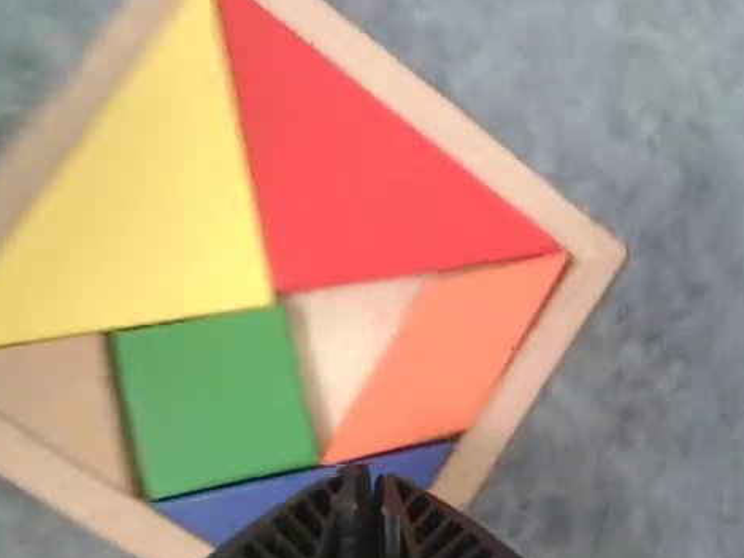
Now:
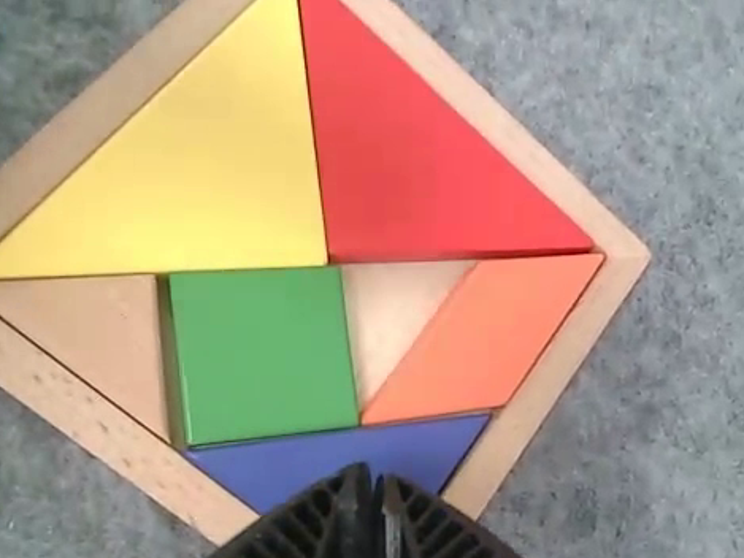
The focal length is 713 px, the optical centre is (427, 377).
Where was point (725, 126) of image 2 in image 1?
[718, 85]
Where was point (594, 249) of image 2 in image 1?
[561, 251]
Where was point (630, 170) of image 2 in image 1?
[609, 154]
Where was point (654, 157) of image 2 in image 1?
[634, 132]
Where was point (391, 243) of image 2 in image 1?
[339, 273]
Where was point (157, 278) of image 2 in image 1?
[104, 336]
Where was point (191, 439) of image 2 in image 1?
[154, 492]
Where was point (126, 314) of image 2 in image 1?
[76, 374]
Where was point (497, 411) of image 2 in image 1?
[460, 434]
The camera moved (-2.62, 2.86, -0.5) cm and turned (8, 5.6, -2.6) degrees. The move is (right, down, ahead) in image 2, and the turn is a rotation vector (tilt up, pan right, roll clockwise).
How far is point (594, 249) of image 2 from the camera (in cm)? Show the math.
Same point in image 1: (561, 251)
Lens distortion: small
Corrected for the turn = (561, 251) rotated by (-8, -5.6, 2.6) degrees = (492, 357)
Parallax in y = 357 - 249 = 108 px
Pixels from centre = 357 - 377 = -20 px
Depth = (focal length * move down - pixels from centre * move ahead) / parallax = (713 * 2.86 - (-20) * (-0.5)) / 108 = (2039.18 - 10) / 108 = 2029.18 / 108 = 18.8 cm
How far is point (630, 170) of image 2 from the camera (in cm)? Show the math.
Same point in image 1: (609, 154)
Lens distortion: small
Corrected for the turn = (609, 154) rotated by (-8, -5.6, 2.6) degrees = (539, 269)
Parallax in y = 269 - 170 = 99 px
Pixels from centre = 269 - 377 = -108 px
Depth = (focal length * move down - pixels from centre * move ahead) / parallax = (713 * 2.86 - (-108) * (-0.5)) / 99 = (2039.18 - 54) / 99 = 1985.18 / 99 = 20.1 cm
